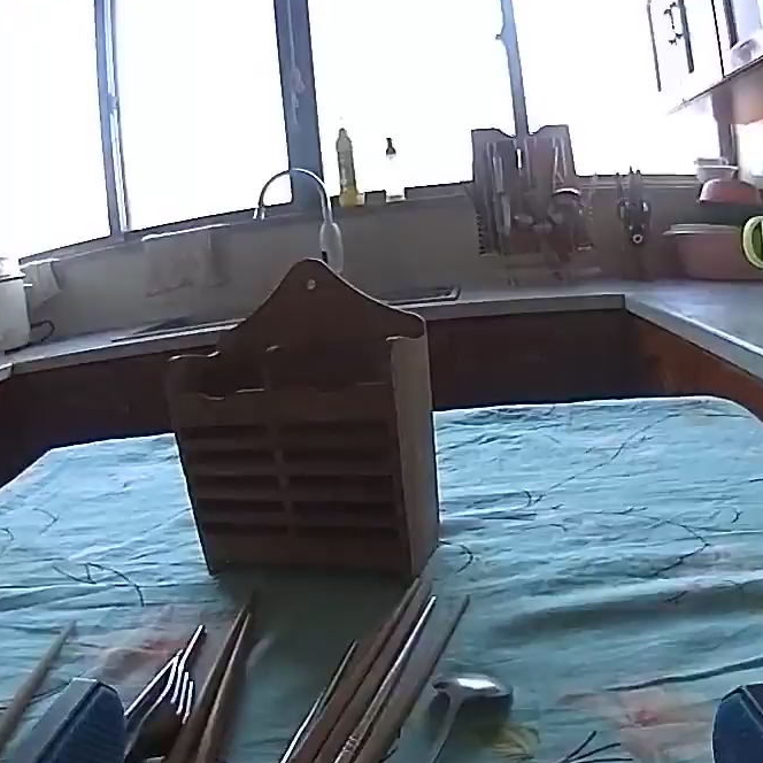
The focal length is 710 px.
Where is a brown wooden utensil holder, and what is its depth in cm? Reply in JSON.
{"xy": [311, 438], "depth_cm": 39.2}
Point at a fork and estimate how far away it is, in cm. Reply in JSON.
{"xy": [162, 704], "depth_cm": 30.0}
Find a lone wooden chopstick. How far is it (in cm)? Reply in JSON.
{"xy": [22, 704], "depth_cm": 30.3}
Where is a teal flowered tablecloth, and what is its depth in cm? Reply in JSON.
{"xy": [688, 613], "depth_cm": 33.5}
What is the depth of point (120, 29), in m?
1.898
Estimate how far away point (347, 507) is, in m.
0.401
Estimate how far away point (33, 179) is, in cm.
206.3
